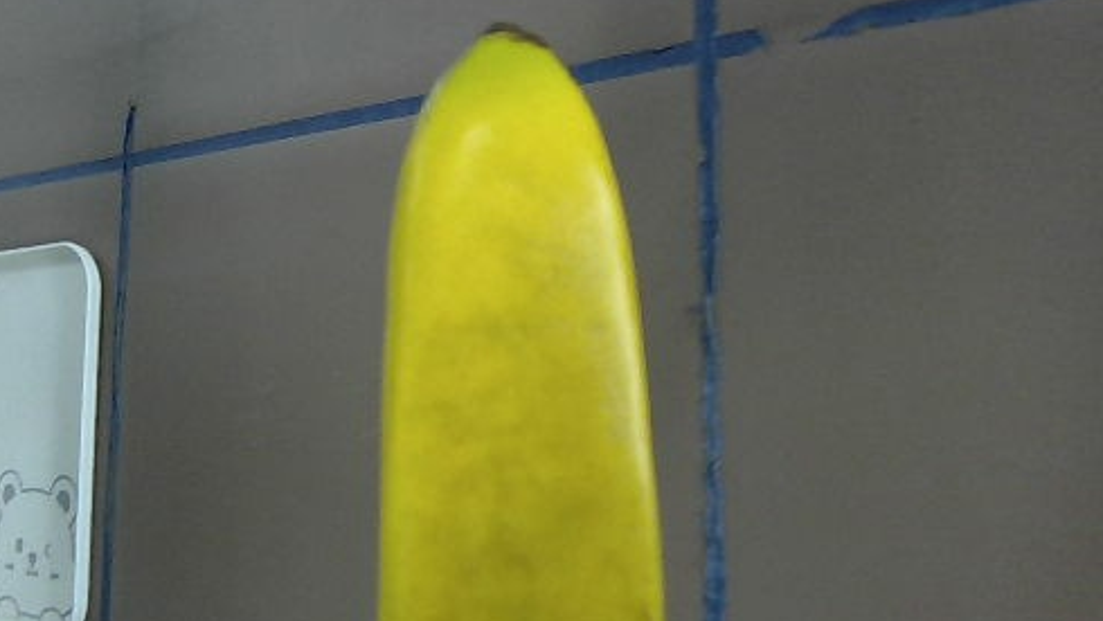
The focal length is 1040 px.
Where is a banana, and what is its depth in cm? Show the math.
Location: (521, 572)
Opposite edges: (383, 420), (647, 420)
Apparent size = 647 − 383 = 264 px
Actual size ≈ 3.2 cm
Depth = focal length × actual size / apparent size = 1040 × 3.2 / 264 = 12.6 cm
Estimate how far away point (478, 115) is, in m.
0.136
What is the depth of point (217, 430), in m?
0.607
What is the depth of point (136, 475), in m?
0.650
